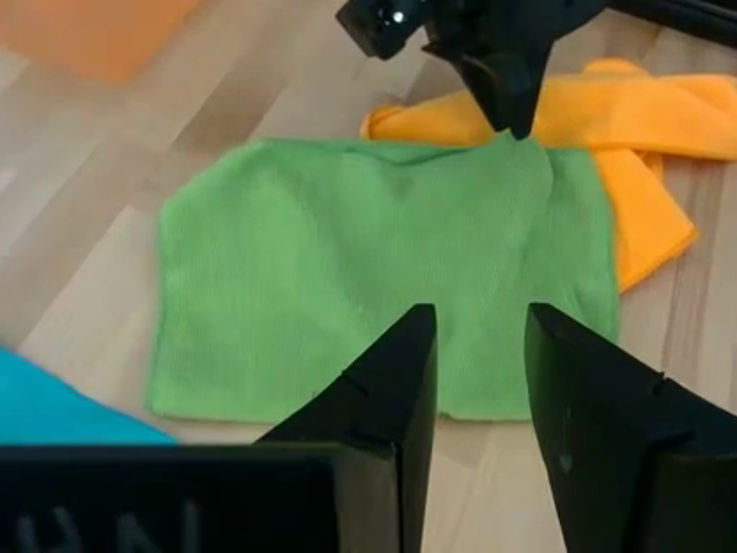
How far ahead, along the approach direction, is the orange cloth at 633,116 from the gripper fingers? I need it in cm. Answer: About 33.1 cm, forward only.
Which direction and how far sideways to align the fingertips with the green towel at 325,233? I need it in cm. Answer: Maybe 7.8 cm to the left.
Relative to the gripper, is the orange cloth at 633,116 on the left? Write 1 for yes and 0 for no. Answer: 0
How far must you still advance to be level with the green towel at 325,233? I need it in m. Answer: About 0.273 m, forward only.
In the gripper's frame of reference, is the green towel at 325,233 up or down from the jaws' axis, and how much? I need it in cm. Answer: You'd move 7.4 cm down.
